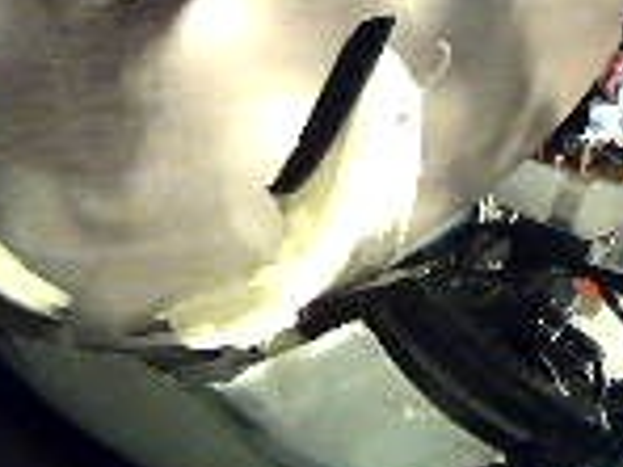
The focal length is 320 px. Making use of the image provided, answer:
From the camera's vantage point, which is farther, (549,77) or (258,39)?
(549,77)

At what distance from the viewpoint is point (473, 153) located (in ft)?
1.009

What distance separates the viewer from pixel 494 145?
12.77 inches

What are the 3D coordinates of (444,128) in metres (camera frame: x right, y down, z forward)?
(0.109, -0.080, 0.258)

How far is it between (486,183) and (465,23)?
0.675 feet

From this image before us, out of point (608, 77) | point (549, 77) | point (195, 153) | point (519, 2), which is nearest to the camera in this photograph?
point (195, 153)

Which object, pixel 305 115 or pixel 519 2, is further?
pixel 519 2

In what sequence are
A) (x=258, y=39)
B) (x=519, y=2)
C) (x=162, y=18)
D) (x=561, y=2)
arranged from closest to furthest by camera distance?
(x=162, y=18) < (x=258, y=39) < (x=519, y=2) < (x=561, y=2)

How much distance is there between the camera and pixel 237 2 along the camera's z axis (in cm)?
12.9

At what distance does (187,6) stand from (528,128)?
404 mm

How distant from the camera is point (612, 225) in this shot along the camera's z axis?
0.392 m

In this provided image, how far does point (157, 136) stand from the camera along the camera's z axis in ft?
0.532

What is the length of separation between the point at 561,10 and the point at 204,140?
0.439 meters

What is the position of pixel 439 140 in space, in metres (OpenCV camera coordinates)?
(0.106, -0.070, 0.265)

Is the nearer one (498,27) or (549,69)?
(498,27)

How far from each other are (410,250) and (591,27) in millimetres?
491

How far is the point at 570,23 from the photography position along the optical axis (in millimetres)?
297

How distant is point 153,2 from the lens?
11.7 centimetres

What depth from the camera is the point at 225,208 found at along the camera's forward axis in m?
0.207

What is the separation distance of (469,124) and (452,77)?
0.205 ft

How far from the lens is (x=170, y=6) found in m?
0.121

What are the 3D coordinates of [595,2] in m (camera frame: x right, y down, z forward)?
(0.491, -0.307, 0.320)

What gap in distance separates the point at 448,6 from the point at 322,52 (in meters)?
0.112
